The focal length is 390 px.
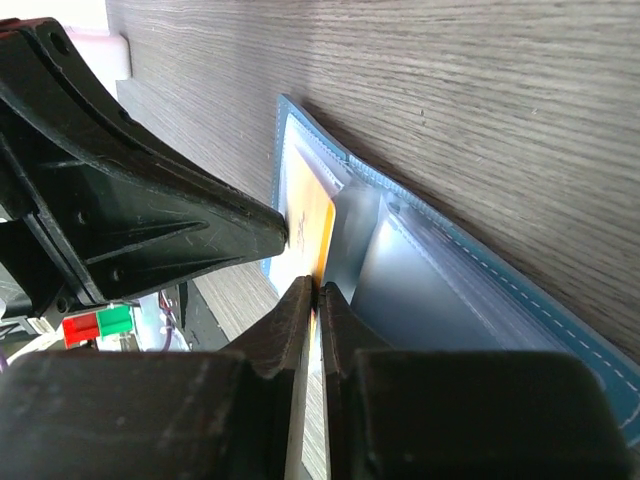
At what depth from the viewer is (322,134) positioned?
5.73 inches

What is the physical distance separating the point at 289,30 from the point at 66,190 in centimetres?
10.8

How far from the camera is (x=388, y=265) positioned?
12.5 centimetres

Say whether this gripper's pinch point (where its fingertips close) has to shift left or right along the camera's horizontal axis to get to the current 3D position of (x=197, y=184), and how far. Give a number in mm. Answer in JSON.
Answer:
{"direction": "left", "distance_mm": 47}

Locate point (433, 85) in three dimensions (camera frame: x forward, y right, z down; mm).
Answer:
(108, 31, -43)

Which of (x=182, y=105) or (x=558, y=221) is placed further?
(x=182, y=105)

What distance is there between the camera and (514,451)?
0.098ft

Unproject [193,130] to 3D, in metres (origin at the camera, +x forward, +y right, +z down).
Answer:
(0.297, -0.097, -0.083)

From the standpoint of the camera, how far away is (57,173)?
13.6 centimetres

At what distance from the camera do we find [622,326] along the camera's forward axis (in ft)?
0.261

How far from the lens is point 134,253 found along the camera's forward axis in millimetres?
165

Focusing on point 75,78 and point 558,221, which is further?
point 75,78

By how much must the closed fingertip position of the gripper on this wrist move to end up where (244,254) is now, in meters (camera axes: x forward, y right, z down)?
(0.024, -0.031, -0.011)

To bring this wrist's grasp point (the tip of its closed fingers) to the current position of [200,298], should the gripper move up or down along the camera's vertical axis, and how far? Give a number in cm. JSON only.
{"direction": "down", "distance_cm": 3.8}

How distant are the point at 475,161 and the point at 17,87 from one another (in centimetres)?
13.1

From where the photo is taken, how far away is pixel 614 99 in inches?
2.93

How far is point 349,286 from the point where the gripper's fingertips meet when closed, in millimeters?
14

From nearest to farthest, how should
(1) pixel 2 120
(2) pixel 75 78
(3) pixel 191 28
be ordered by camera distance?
1. (1) pixel 2 120
2. (2) pixel 75 78
3. (3) pixel 191 28

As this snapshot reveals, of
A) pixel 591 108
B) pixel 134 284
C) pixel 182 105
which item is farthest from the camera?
pixel 182 105

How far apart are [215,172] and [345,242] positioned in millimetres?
169

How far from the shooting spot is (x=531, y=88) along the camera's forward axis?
0.087 meters

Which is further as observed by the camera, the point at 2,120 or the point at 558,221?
the point at 2,120

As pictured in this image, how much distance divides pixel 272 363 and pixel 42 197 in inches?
4.32

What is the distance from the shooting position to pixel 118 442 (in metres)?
0.030

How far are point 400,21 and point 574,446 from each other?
0.382 feet

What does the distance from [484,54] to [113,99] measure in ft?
0.447

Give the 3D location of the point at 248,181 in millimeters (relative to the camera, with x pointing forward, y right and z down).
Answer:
(227, -42, -34)
